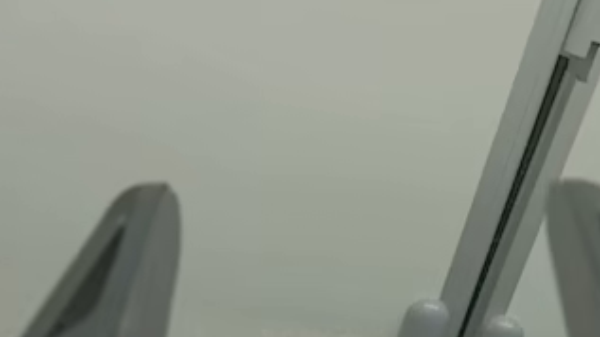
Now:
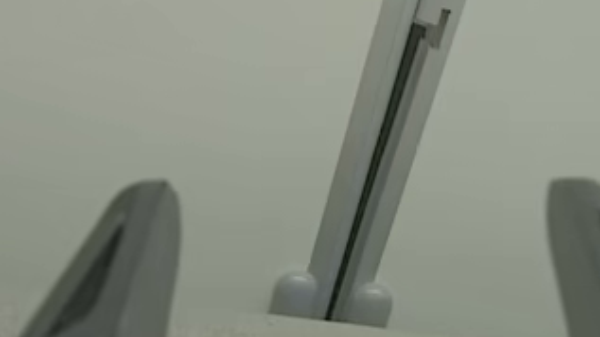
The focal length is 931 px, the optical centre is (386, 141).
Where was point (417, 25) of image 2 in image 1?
[564, 57]
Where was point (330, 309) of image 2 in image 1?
out of view
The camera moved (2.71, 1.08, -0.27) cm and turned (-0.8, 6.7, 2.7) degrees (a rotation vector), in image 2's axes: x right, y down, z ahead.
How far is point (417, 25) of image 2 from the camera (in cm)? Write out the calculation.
Match in image 1: (564, 57)
Lens distortion: small
Without the rotation = (564, 57) rotated by (0.8, -6.7, -2.7) degrees = (449, 40)
Shift in x = 449 - 417 = 32 px
Pixels from centre = 449 - 386 = 63 px
Depth = (focal length * move right - pixels from centre * move ahead) / shift = (931 * 2.71 - 63 * (-0.27)) / 32 = (2523.01 - (-17.01)) / 32 = 2540.02 / 32 = 79.4 cm
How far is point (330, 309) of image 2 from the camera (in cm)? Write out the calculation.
Match in image 1: out of view, so can't triangulate
Depth ~ 86.3 cm
